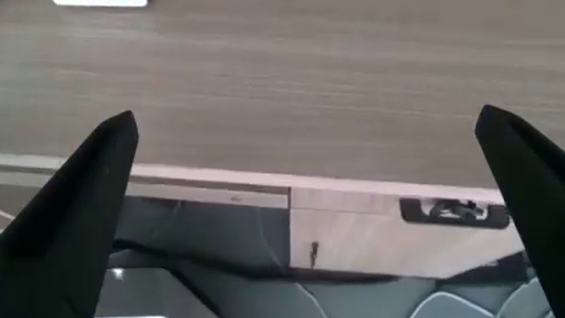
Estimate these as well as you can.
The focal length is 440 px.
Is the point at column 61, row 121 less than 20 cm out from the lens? no
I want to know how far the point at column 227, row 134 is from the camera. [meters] 0.367 m
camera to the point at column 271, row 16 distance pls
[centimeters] 42.0 cm
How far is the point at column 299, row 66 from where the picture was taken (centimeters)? 39.9 cm
